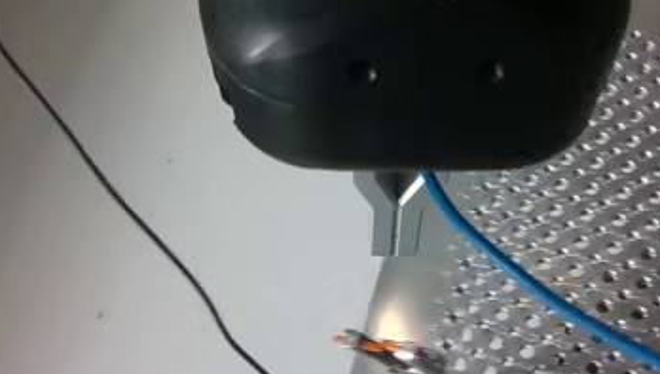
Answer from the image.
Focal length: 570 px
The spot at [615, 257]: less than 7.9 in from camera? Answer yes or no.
no

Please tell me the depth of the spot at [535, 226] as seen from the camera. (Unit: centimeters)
about 39.6 cm

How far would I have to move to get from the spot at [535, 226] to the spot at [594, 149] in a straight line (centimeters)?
about 7.1 cm

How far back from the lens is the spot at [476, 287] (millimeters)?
about 392 mm

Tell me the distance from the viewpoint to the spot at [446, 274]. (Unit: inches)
about 15.9 in

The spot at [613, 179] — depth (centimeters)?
about 39.1 cm

